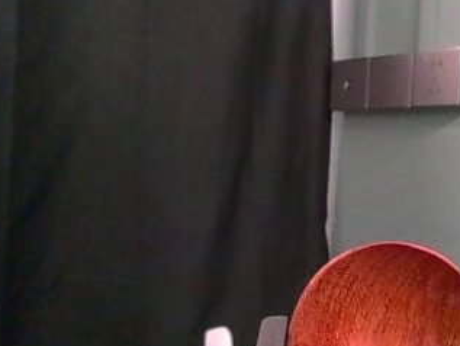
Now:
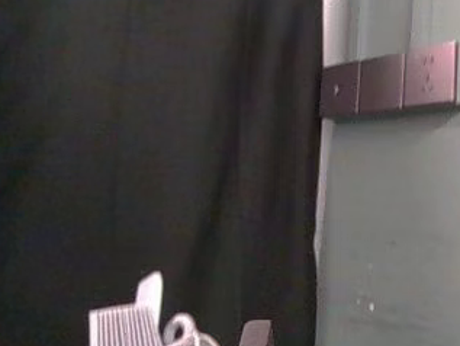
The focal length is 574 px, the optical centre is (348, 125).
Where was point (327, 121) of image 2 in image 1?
[337, 113]
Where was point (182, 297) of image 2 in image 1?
[205, 288]
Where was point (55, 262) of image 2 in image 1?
[89, 256]
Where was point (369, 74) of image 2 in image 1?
[378, 72]
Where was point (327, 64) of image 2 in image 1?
[336, 58]
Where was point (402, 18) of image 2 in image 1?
[410, 16]
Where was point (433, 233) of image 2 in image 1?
[438, 225]
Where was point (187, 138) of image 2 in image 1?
[206, 135]
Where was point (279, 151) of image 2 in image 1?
[292, 144]
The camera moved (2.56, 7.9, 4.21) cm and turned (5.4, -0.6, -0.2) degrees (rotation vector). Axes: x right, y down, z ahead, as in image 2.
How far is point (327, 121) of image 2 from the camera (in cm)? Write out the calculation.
Same point in image 1: (337, 113)
Lens distortion: small
With the camera's turn undone = (337, 113) rotated by (-5.4, 0.6, 0.2) degrees = (343, 167)
Shift in y = 167 - 121 = 46 px
Pixels from centre = 167 - 125 = 42 px
Depth = (focal length · move down - pixels from centre · move ahead) / shift = (574 · 7.9 - 42 · 4.21) / 46 = (4534.6 - 176.82) / 46 = 4357.78 / 46 = 94.7 cm
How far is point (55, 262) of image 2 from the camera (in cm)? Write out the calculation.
Same point in image 1: (89, 256)
Lens distortion: small
With the camera's turn undone = (89, 256) rotated by (-5.4, 0.6, 0.2) degrees = (89, 313)
Shift in y = 313 - 262 = 51 px
Pixels from centre = 313 - 125 = 188 px
Depth = (focal length · move down - pixels from centre · move ahead) / shift = (574 · 7.9 - 188 · 4.21) / 51 = (4534.6 - 791.48) / 51 = 3743.12 / 51 = 73.4 cm
